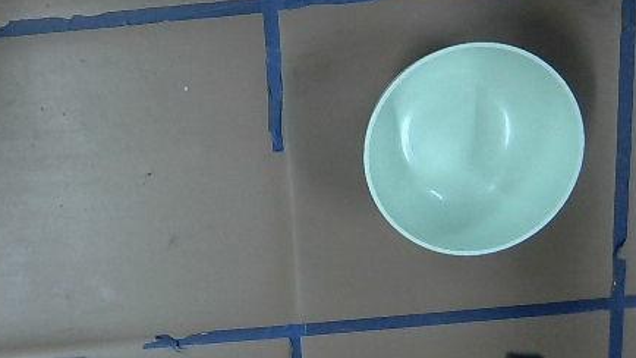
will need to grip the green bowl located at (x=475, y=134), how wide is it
131 millimetres
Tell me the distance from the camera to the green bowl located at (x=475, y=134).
460 millimetres
